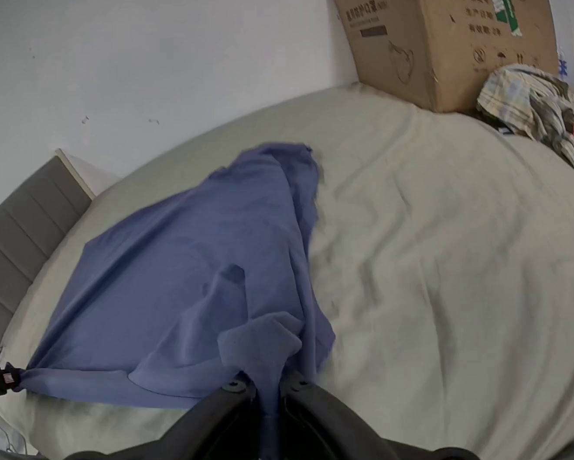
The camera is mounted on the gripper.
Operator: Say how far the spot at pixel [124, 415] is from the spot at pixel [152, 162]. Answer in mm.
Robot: 1101 mm
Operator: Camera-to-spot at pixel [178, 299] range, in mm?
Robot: 262 mm
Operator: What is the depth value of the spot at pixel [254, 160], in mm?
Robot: 435 mm
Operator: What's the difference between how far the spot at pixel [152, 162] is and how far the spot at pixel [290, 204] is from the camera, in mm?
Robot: 714 mm
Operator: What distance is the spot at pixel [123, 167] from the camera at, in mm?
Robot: 1112 mm
